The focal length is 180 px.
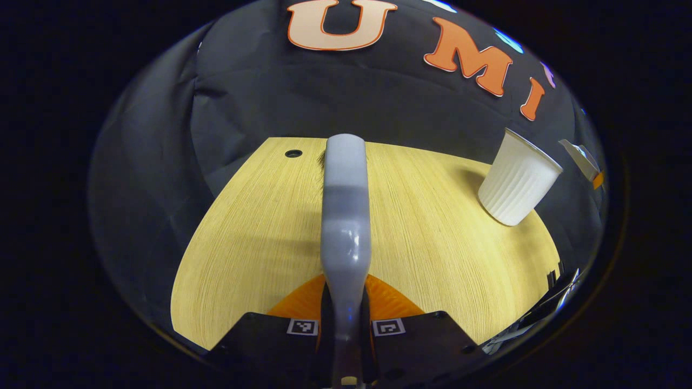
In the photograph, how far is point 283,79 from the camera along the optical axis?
45.1 centimetres

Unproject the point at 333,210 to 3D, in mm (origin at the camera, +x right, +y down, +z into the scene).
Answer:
(-7, 10, 101)

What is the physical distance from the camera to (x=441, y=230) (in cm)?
33.8

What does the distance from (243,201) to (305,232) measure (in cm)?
17.9

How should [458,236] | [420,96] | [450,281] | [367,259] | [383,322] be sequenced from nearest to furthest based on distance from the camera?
[383,322]
[367,259]
[450,281]
[458,236]
[420,96]

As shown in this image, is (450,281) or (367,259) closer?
(367,259)

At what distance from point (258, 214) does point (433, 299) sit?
383 mm

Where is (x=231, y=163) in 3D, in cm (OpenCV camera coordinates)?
(-43.5, -14.1, 53.3)

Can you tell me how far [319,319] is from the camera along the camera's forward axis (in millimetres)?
74

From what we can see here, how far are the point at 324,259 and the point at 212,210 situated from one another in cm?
37.0

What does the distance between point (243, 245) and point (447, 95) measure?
0.832 m

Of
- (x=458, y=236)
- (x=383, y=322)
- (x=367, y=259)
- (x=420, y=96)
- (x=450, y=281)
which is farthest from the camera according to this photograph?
(x=420, y=96)

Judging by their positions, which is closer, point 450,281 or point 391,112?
point 450,281

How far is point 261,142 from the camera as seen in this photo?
0.649m

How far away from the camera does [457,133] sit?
1.998ft

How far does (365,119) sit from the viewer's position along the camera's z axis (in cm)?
61.2

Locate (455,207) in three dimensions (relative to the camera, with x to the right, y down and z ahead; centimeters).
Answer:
(30.6, 3.5, 40.8)

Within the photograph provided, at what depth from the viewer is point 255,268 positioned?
23.2 cm

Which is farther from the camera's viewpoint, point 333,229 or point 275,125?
point 275,125

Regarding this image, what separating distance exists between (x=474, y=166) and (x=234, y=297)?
1.009m

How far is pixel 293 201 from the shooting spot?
37.0cm

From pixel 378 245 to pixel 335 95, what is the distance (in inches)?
22.85

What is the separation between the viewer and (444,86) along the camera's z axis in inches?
17.35
